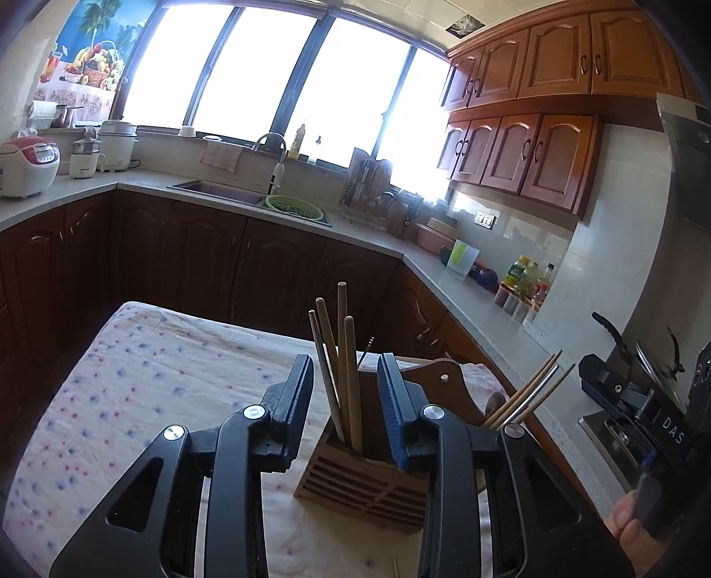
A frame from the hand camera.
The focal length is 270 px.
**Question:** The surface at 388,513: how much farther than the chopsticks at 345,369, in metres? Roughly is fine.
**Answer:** 0.04

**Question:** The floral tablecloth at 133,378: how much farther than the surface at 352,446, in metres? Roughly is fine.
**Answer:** 0.08

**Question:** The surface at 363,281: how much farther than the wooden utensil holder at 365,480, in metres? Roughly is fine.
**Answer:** 1.09

